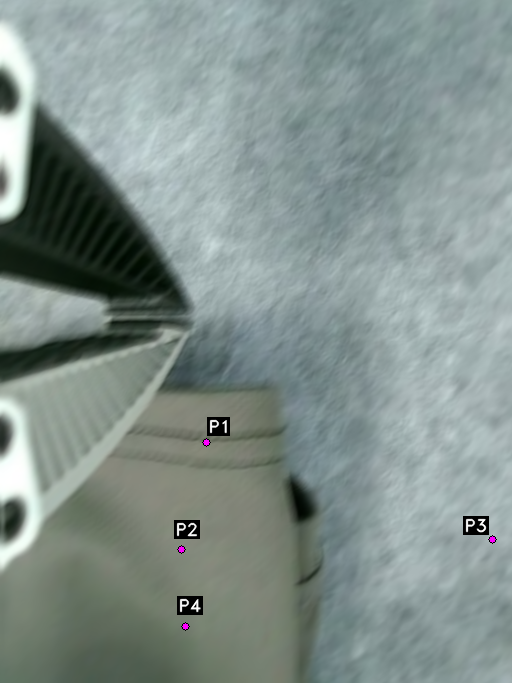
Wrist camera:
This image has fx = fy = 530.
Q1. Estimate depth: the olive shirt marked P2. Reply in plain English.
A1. From the look of it, the olive shirt marked P2 is 15.2cm from the camera.

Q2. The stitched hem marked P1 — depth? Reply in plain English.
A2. From the look of it, the stitched hem marked P1 is 14.4cm from the camera.

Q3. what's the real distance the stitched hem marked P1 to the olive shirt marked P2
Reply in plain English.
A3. The segment joining the stitched hem marked P1 and the olive shirt marked P2 has a length of 3.3cm.

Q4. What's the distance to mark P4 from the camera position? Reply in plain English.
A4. From the lens, mark P4 is about 15.5cm away.

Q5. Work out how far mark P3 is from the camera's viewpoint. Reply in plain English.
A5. The z-distance from the camera to mark P3 is 15.6cm.

